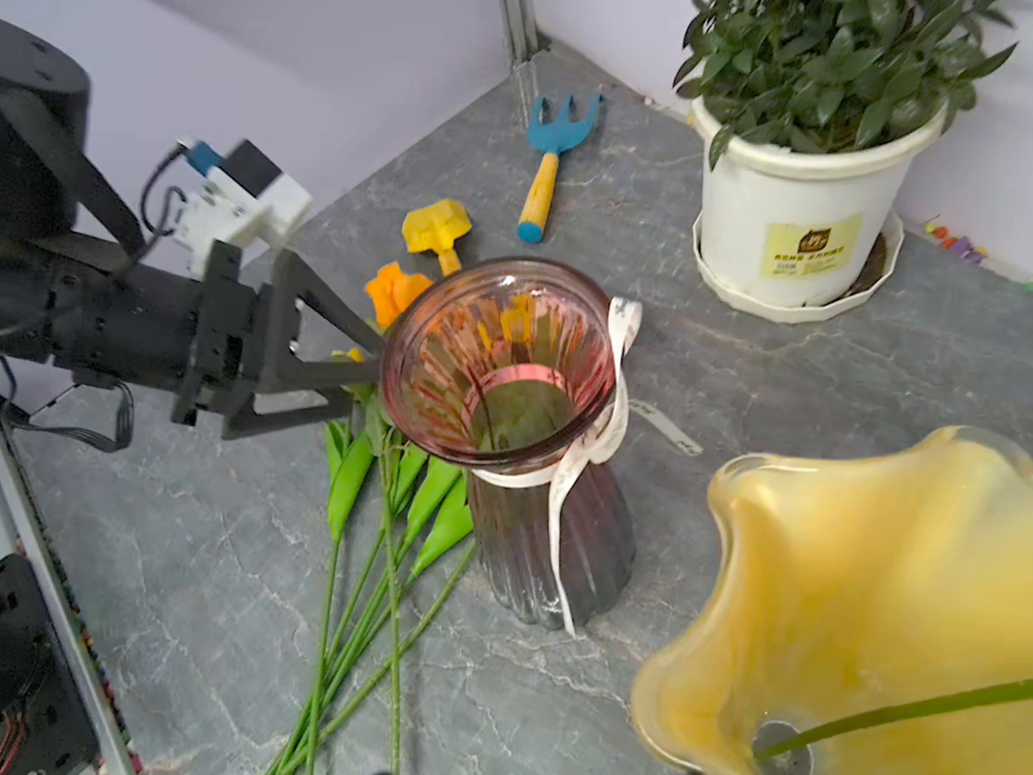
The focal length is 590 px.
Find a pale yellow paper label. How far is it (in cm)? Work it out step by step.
Location: (804, 250)
Opposite edges: (764, 252), (854, 242)
Span in pixels = sqrt((854 - 764)^2 + (252 - 242)^2) = 91 px
Actual span: about 6.2 cm
Depth = focal length * actual span / span in pixels = 590 * 6.2 / 91 = 40.2 cm
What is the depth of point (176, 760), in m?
0.40
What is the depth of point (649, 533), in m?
0.42
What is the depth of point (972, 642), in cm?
19.5
